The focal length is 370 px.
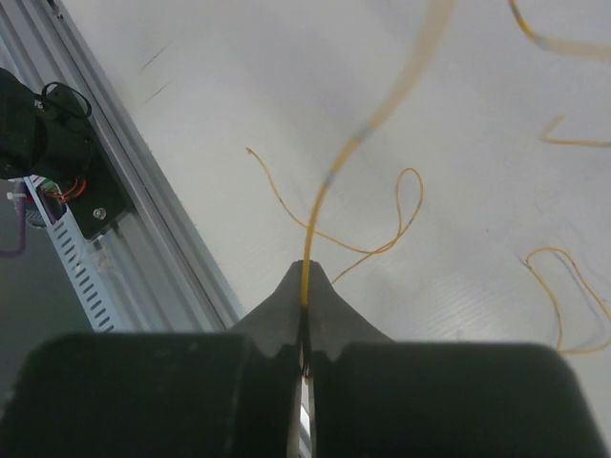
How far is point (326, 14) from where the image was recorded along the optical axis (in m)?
0.38

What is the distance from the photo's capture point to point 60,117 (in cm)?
43.7

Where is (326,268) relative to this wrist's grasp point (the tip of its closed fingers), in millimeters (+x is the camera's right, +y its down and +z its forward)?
(18, 20, 203)

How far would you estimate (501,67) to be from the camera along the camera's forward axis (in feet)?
1.10

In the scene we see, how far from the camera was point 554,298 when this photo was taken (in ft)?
1.00

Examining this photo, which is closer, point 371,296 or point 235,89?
point 371,296

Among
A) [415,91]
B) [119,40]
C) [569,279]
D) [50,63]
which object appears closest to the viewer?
[569,279]

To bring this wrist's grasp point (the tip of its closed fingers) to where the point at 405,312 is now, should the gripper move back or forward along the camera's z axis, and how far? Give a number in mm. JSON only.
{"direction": "forward", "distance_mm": 182}

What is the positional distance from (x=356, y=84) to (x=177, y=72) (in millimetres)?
208

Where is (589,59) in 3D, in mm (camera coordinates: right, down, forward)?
(242, -146, 319)

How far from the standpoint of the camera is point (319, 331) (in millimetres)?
82

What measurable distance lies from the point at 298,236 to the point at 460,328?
6.64 inches

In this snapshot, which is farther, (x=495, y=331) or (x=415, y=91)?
(x=415, y=91)

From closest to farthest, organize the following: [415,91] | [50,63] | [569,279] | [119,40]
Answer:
[569,279] → [415,91] → [119,40] → [50,63]

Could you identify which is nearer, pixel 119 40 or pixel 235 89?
pixel 235 89

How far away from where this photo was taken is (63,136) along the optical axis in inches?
15.35

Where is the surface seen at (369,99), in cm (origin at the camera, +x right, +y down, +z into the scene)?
(5.9, -12.6, 36.2)

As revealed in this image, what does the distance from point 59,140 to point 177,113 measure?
0.12 m

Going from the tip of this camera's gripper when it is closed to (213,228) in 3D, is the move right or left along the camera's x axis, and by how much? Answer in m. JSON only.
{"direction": "left", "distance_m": 0.100}

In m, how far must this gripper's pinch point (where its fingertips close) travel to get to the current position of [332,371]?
0.11

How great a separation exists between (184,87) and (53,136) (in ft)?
0.47

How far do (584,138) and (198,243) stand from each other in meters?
0.37

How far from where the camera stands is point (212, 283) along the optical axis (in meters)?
0.38

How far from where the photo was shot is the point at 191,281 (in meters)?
0.39

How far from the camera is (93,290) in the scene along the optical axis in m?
0.41

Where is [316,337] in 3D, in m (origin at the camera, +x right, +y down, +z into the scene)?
(0.001, 0.023, 0.078)

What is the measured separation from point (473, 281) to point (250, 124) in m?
0.27
